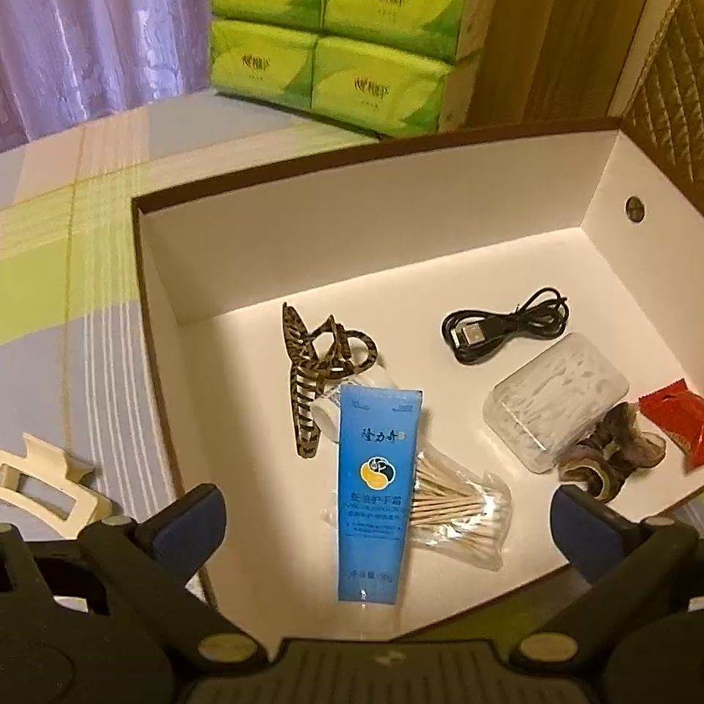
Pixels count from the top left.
One person says the red packet at [702, 433] is left of the blue tube at [381, 419] in the camera view; another says right. Which word did the correct person use: left or right?
(A) left
(B) right

B

Which way in the image would the blue tube at [381, 419] need to slide to cover the red packet at [702, 433], left or right?
(A) left
(B) right

B

